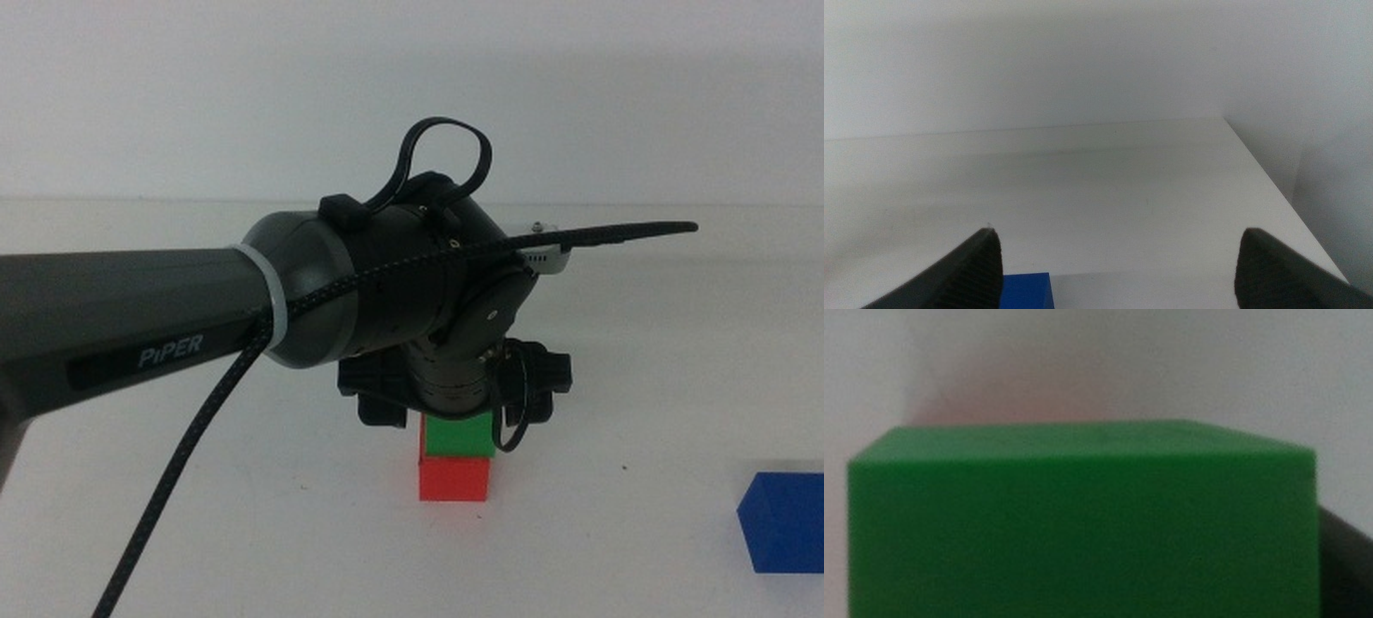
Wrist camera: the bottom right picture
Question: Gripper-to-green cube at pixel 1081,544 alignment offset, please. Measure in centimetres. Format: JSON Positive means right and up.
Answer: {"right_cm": 0.3, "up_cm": 1.9}

